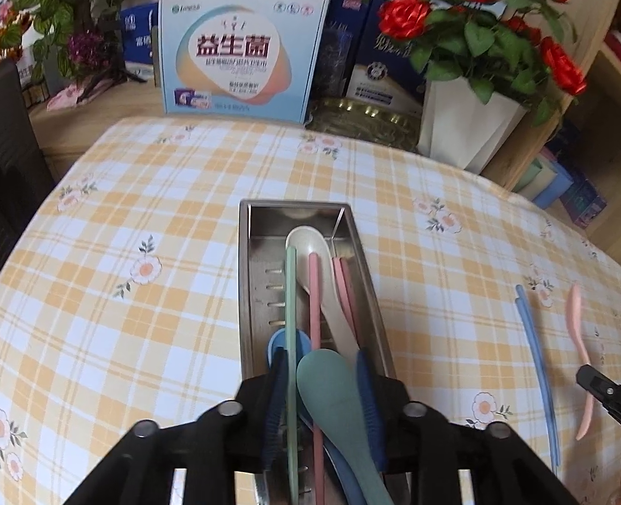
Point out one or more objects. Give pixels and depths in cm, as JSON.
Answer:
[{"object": "metal tray", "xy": [247, 297], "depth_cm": 18.6}]

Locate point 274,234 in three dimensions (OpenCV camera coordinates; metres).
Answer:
(-0.034, -0.017, 0.271)

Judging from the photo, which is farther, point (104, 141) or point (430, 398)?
point (104, 141)

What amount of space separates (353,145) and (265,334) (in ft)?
1.032

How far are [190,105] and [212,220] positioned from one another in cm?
32.7

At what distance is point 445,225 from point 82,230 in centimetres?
42.8

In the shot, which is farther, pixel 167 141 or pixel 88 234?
pixel 167 141

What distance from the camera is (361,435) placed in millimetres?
146

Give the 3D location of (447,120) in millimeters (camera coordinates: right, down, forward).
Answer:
(206, -207, 374)

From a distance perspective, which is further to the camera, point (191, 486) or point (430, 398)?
point (430, 398)

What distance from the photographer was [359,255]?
0.227m

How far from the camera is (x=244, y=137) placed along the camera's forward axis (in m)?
0.381

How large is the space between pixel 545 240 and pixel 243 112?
1.909 ft

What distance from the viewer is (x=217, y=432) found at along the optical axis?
0.063 metres

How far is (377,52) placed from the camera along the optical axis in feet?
1.647

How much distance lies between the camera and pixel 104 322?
19.4cm

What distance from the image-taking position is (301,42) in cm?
36.3

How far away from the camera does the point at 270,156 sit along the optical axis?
359 mm
